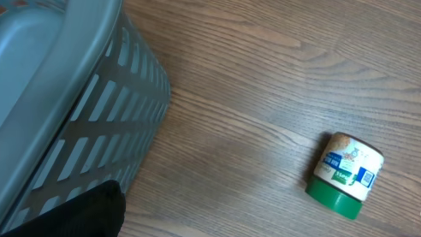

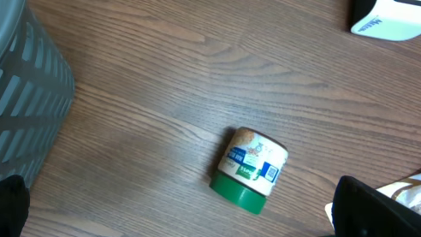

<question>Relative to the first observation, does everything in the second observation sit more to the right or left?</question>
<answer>left</answer>
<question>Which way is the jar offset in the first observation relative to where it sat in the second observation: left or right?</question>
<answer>right</answer>
